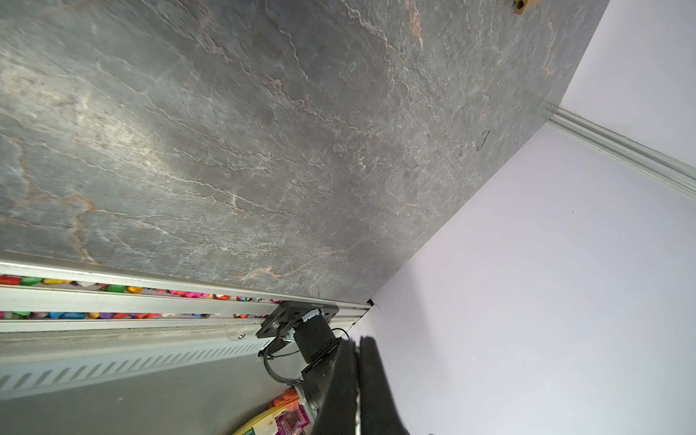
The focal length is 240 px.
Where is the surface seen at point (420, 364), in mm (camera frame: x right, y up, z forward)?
(180, -371, 646)

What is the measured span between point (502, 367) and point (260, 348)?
55.2cm

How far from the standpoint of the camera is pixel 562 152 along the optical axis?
0.66m

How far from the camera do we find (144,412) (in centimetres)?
32.7

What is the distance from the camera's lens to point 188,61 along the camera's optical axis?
134 millimetres

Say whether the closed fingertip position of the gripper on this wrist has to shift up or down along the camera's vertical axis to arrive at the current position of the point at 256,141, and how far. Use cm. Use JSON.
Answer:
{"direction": "up", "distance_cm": 10.3}

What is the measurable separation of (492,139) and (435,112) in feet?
0.81

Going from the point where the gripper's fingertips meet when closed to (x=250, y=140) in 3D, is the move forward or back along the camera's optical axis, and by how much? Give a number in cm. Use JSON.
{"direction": "forward", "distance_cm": 8.9}

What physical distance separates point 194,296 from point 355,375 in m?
0.25

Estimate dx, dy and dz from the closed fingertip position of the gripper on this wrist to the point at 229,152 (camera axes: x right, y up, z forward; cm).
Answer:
(-8.9, 9.3, 8.5)

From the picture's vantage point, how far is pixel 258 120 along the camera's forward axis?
0.18m

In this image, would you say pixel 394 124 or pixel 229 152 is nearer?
pixel 229 152

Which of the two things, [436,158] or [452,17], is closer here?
[452,17]

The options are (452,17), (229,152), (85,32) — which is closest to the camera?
(85,32)

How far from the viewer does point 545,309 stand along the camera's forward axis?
0.58m

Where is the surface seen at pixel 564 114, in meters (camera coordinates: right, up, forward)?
(0.574, 0.254, 0.662)

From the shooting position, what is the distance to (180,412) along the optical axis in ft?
1.29

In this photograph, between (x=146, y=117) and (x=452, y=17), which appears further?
(x=452, y=17)

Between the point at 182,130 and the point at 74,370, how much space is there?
0.23 metres

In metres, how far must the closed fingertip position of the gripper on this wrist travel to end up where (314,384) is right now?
0.34

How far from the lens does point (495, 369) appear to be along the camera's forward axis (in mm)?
585

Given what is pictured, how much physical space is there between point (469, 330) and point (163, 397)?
63.2 cm

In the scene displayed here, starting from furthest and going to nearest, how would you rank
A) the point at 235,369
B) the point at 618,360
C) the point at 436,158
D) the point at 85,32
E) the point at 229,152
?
1. the point at 618,360
2. the point at 235,369
3. the point at 436,158
4. the point at 229,152
5. the point at 85,32

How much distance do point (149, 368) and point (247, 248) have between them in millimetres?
183

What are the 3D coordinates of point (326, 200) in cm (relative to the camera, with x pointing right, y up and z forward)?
(-3.0, 1.5, 28.4)

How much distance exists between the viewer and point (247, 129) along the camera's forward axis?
0.18 m

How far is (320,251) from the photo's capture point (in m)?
0.35
